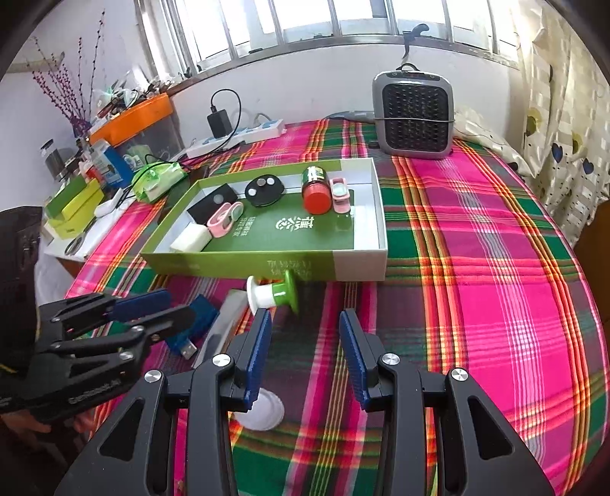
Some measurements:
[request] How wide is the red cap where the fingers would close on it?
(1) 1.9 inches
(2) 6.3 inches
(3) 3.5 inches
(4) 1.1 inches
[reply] (4) 1.1 inches
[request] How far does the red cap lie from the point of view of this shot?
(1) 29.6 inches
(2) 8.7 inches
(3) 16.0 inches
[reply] (2) 8.7 inches
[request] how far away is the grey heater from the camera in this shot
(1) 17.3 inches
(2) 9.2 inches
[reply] (2) 9.2 inches
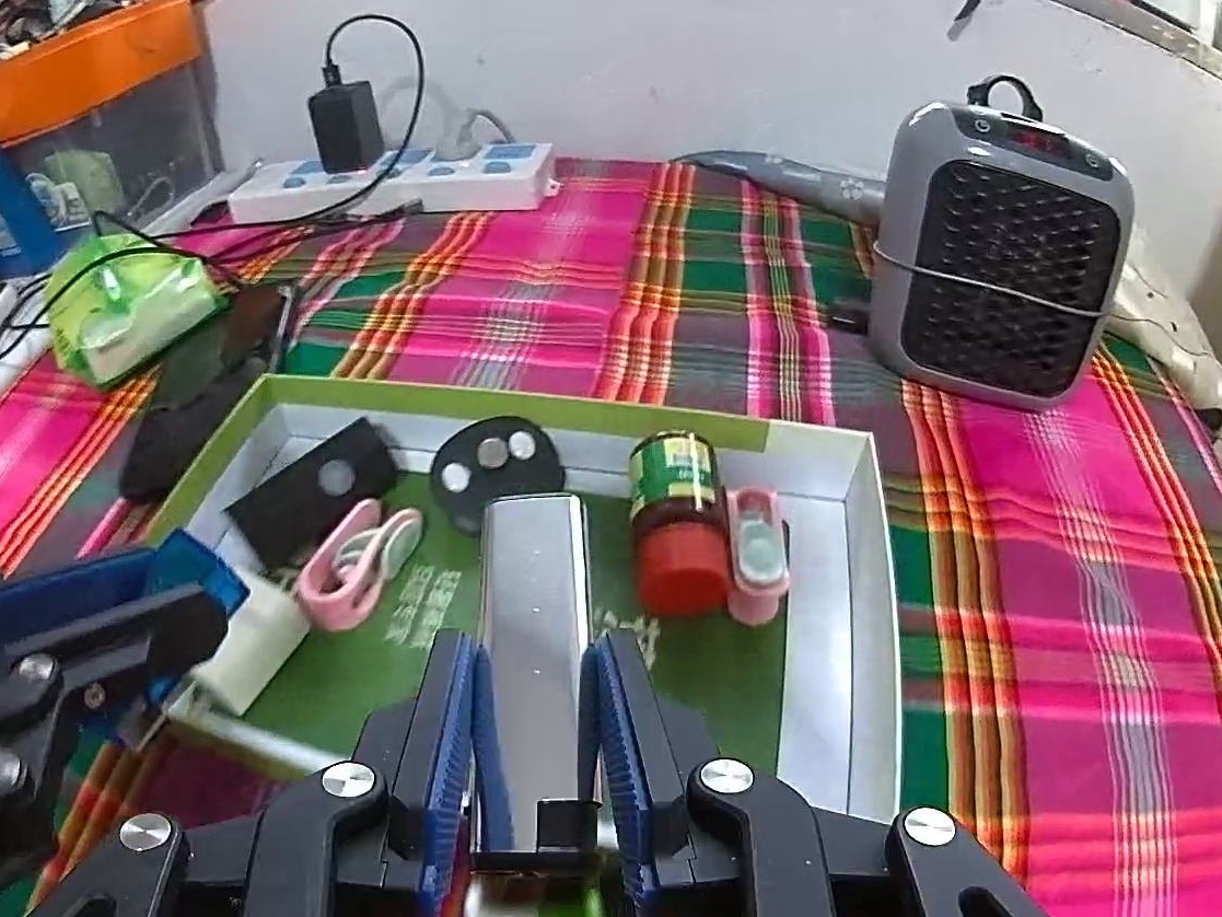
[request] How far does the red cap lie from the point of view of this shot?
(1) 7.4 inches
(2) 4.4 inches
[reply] (1) 7.4 inches
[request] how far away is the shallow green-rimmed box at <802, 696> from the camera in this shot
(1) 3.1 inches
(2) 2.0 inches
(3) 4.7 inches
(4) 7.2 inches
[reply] (4) 7.2 inches
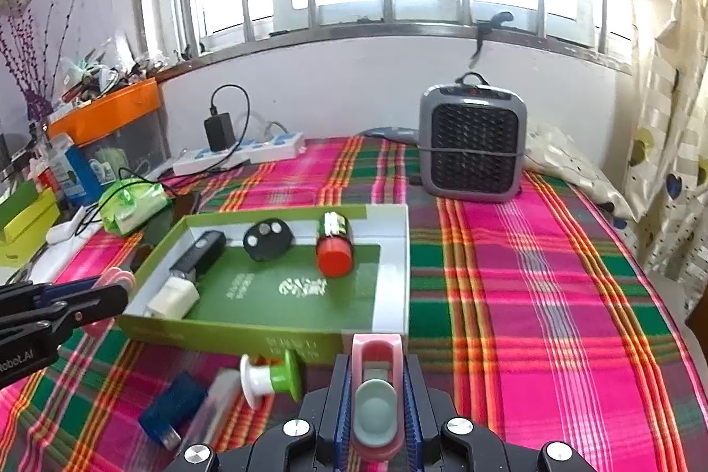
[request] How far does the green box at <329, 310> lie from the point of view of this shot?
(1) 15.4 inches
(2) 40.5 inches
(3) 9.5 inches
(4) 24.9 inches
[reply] (3) 9.5 inches
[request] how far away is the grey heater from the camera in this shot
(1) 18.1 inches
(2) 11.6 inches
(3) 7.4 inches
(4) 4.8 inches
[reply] (2) 11.6 inches
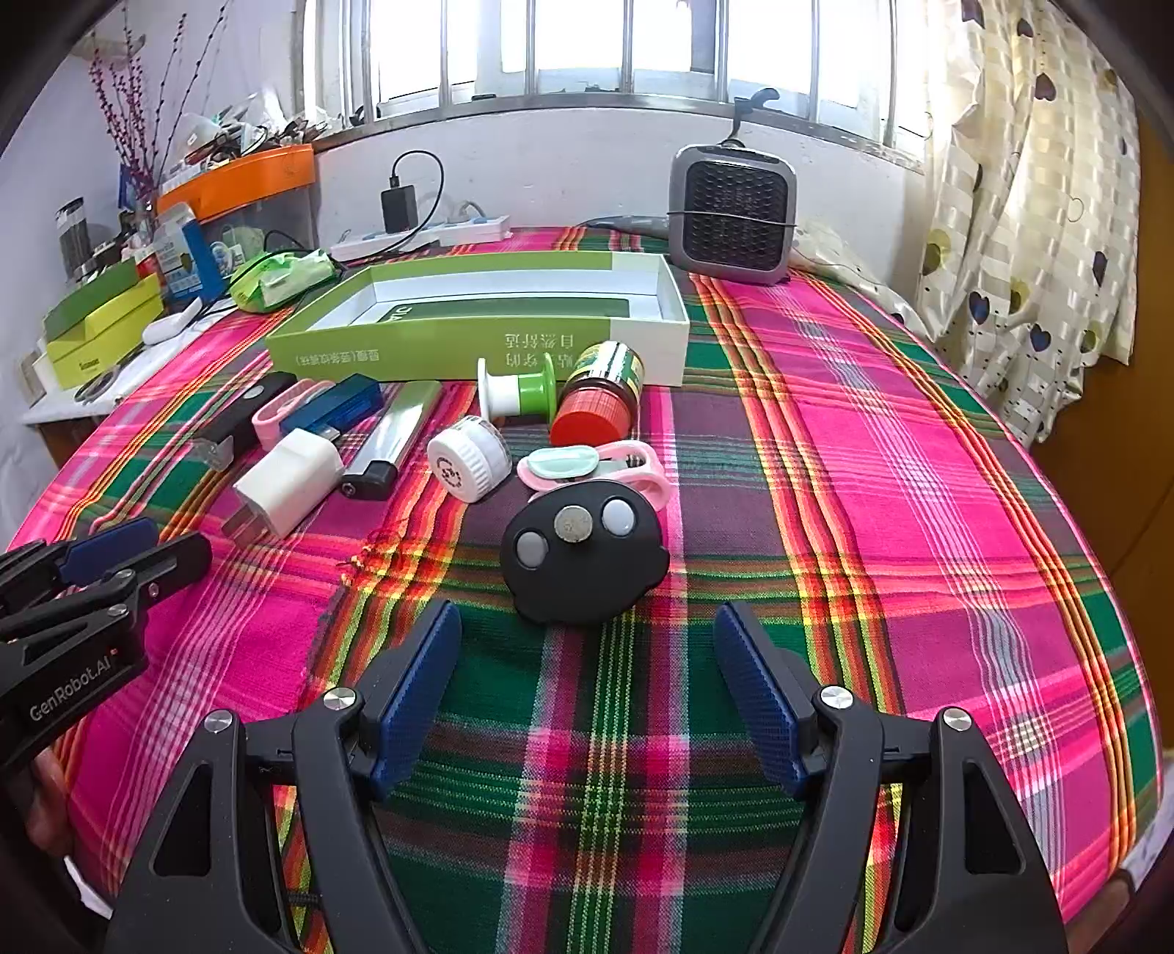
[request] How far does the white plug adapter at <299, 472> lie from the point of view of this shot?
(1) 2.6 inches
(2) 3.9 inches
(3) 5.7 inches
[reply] (3) 5.7 inches
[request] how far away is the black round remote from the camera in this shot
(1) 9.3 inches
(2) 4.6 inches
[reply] (2) 4.6 inches
